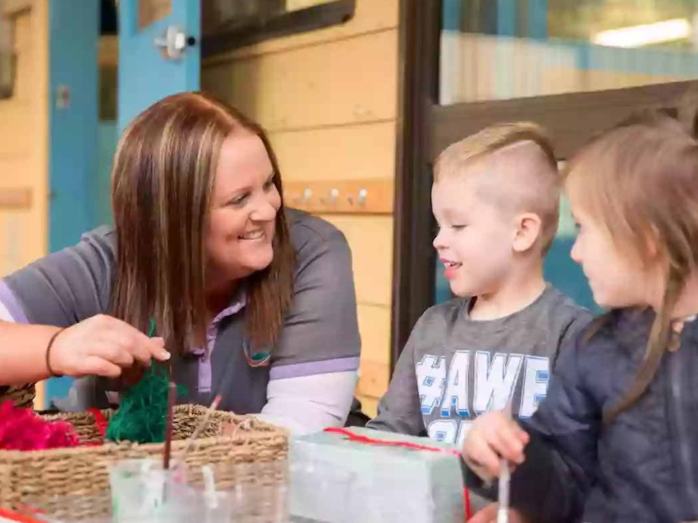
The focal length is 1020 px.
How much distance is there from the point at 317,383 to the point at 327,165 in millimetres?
1135

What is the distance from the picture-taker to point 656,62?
1.71 meters

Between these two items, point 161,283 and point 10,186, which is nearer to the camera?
point 161,283

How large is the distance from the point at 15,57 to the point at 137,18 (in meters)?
1.16

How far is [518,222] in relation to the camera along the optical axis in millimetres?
1222

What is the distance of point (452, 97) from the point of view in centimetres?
219

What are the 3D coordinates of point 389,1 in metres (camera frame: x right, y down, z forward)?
(0.09, -0.57, 2.24)

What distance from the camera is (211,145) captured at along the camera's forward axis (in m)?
1.40

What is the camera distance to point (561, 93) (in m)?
1.87

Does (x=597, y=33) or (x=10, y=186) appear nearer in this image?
(x=597, y=33)

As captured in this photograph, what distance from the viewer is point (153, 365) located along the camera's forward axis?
1.08 metres

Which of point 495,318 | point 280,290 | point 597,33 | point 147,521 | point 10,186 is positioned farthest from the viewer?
point 10,186

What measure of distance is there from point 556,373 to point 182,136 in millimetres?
641

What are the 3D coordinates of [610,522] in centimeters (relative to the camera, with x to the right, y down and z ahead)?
(24, 24, 96)

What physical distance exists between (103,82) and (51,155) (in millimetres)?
876

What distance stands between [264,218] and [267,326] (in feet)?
0.51

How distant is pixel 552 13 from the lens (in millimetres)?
1954

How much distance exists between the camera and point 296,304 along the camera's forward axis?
148 centimetres

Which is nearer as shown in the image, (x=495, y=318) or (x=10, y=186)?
(x=495, y=318)

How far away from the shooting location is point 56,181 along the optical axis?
11.0ft

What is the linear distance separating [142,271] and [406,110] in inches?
36.9

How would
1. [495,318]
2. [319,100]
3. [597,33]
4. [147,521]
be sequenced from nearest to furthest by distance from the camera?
[147,521] → [495,318] → [597,33] → [319,100]

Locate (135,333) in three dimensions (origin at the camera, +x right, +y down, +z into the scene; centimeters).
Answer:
(-23, 8, 107)
